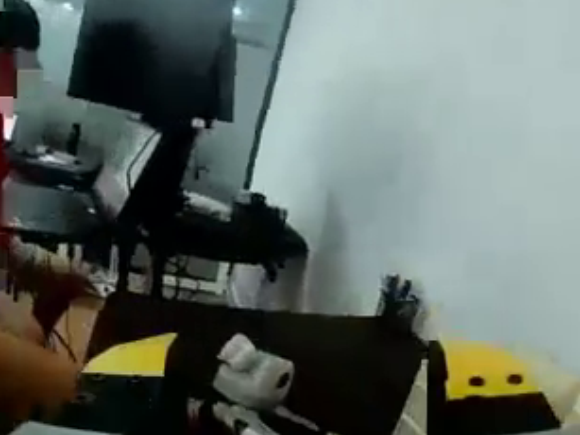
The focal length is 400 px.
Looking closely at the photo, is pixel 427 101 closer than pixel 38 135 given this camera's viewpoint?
Yes

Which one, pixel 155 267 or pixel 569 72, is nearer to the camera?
pixel 569 72

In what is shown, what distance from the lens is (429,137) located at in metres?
0.94

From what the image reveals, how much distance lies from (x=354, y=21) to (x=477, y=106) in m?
0.90

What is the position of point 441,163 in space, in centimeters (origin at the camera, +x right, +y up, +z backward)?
(35.3, 12.0, -88.0)

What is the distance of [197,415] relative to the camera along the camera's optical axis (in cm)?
41.8

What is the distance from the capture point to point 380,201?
3.674 feet

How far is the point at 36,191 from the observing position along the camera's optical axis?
880 mm

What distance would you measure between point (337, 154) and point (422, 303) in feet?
2.41

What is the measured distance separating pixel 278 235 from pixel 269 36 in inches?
61.64

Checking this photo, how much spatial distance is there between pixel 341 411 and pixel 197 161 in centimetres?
232.4

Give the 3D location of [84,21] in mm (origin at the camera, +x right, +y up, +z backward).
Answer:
(-580, 511, -896)

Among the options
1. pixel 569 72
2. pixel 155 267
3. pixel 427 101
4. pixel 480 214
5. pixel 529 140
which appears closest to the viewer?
pixel 569 72

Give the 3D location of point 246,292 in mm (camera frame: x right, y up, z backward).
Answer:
(-241, -417, -2185)

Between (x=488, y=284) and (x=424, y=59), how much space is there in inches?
25.09

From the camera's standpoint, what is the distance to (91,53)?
2.857 ft

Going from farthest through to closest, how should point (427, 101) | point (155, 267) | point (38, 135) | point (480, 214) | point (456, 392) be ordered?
point (38, 135)
point (155, 267)
point (427, 101)
point (480, 214)
point (456, 392)

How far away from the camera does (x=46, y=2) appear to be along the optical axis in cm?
198.8

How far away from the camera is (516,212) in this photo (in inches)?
25.59

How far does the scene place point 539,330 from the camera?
56.0 cm

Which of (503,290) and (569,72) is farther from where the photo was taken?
(503,290)

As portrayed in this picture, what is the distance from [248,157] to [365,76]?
1.48 meters

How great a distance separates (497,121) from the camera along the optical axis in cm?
71.5
